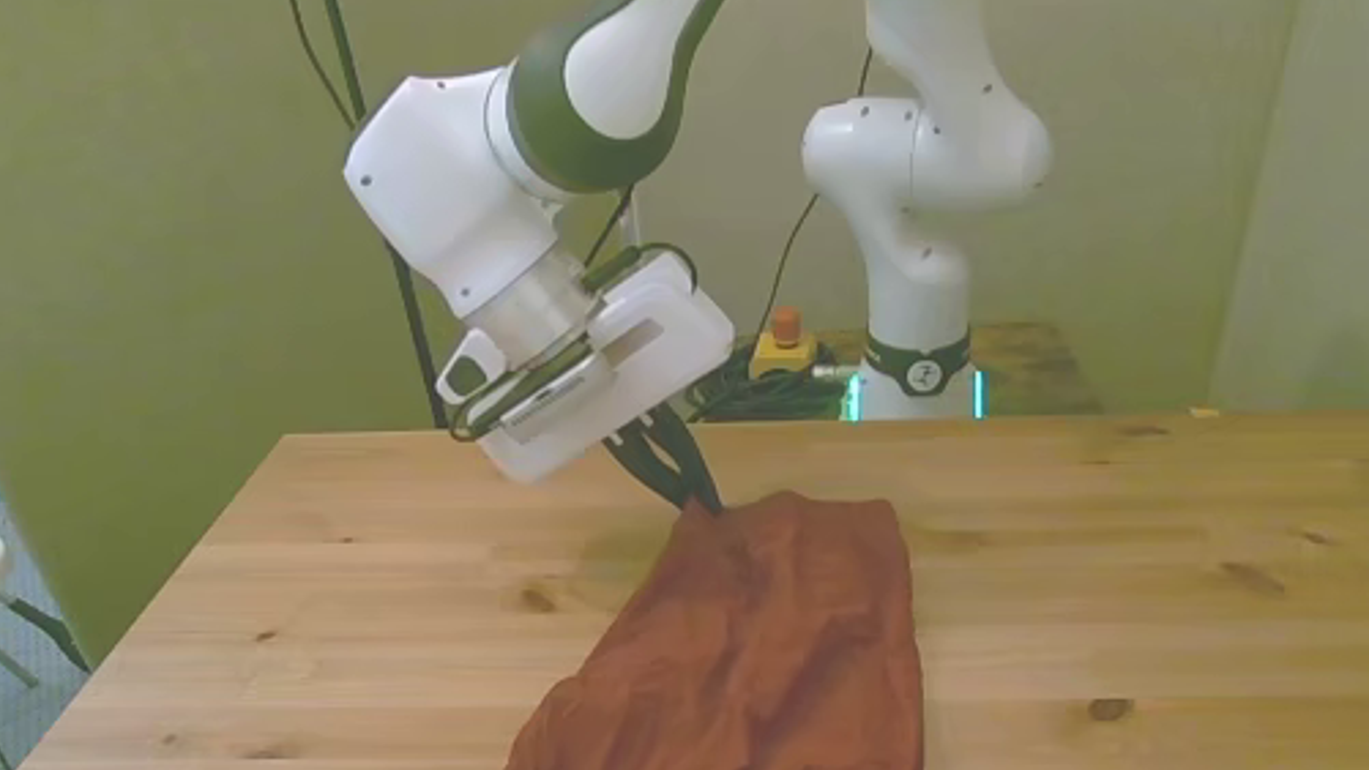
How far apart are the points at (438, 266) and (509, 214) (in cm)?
5.5
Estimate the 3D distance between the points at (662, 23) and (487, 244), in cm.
16.9
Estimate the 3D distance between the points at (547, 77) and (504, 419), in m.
0.249
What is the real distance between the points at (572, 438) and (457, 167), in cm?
19.7
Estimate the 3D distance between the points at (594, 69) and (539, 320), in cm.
16.1
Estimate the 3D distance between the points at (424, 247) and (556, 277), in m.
0.081
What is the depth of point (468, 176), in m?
0.661
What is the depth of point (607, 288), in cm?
71.3
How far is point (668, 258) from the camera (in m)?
0.697
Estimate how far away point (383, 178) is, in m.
0.649
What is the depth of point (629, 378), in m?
0.732
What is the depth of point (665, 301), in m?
0.698
